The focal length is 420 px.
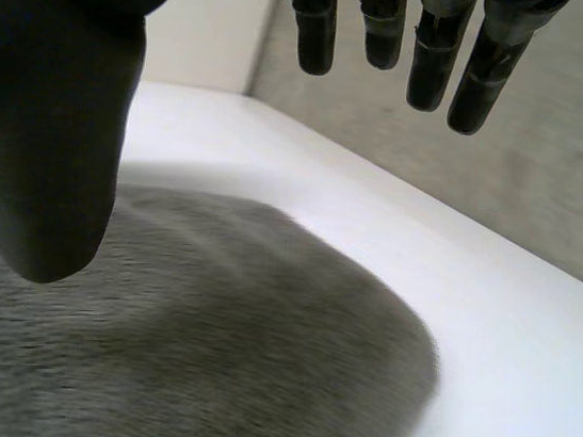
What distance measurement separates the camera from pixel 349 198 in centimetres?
56.0

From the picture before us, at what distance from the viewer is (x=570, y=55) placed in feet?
1.851

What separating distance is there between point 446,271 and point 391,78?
0.421 meters

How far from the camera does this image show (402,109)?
73.6 centimetres

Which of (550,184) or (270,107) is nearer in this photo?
(550,184)

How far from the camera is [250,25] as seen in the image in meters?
0.892

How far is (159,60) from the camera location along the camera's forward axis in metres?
0.804

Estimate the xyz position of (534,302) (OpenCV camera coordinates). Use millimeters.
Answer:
(274, 94, 464)

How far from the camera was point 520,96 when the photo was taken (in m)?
0.611

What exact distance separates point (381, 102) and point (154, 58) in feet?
1.422

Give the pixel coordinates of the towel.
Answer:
(175, 341)

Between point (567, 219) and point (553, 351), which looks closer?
point (553, 351)

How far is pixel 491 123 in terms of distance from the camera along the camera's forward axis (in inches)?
25.21

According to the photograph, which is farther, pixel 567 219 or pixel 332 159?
pixel 332 159

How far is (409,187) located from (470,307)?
34.8 cm

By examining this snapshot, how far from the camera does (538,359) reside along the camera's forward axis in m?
0.363

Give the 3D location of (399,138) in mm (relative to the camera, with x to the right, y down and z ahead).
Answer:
(192, -143, 746)

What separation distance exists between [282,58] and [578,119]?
1.889ft
